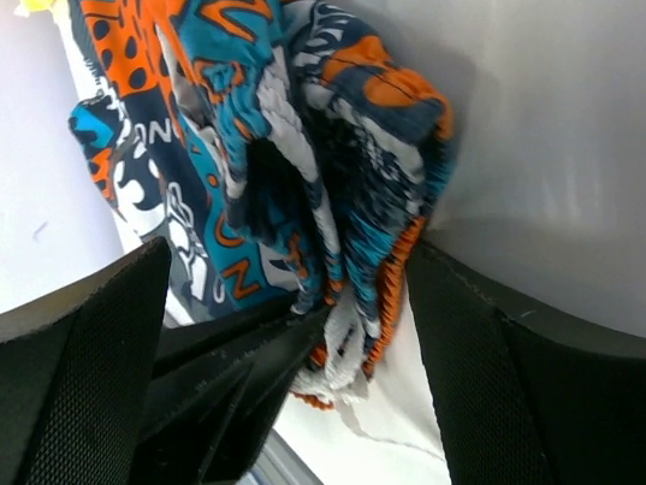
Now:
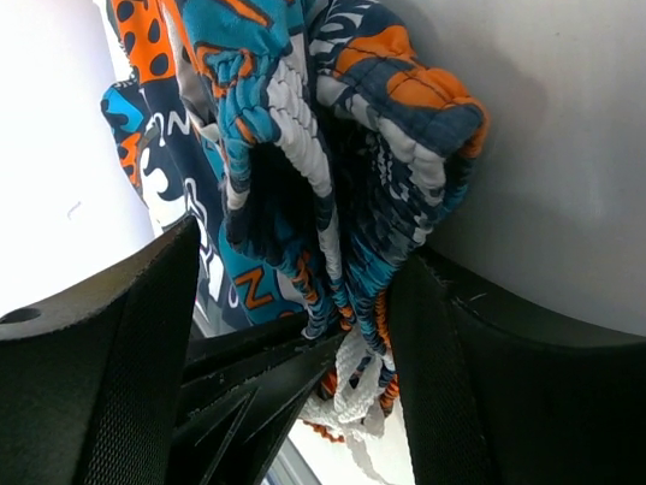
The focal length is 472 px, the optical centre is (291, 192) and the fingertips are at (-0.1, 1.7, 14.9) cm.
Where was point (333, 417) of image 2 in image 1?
[325, 384]
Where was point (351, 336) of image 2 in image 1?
[336, 310]
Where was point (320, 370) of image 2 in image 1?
[309, 343]
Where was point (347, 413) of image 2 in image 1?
[337, 379]
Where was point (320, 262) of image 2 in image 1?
[312, 242]
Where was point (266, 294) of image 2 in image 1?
[253, 283]
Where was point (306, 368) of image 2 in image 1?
[296, 342]
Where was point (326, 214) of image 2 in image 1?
[317, 196]
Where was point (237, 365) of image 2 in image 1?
[236, 341]
